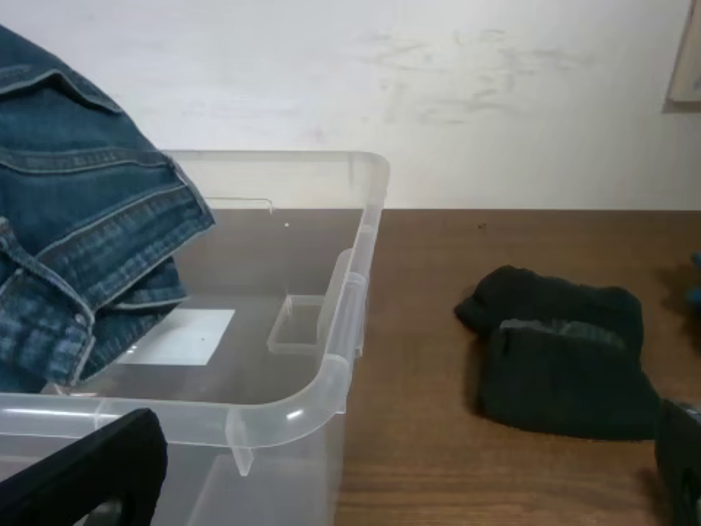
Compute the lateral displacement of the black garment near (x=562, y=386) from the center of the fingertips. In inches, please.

4.4 inches right

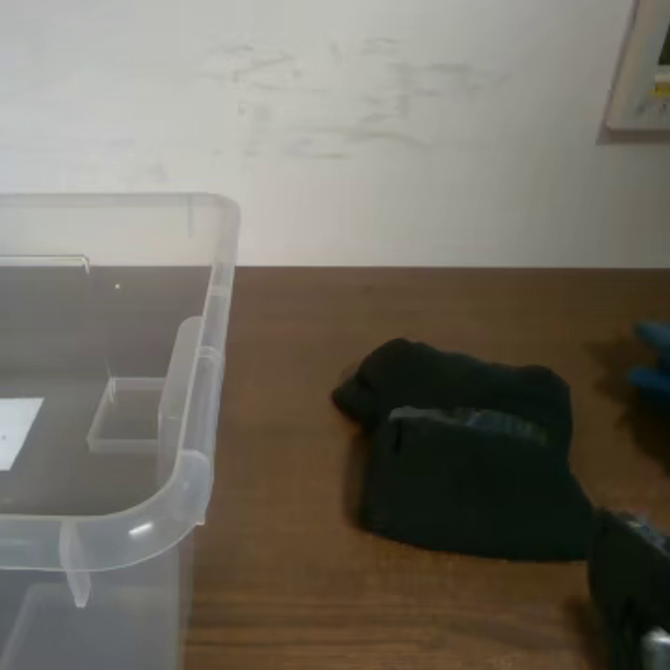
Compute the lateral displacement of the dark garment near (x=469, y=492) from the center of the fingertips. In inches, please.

4.4 inches right

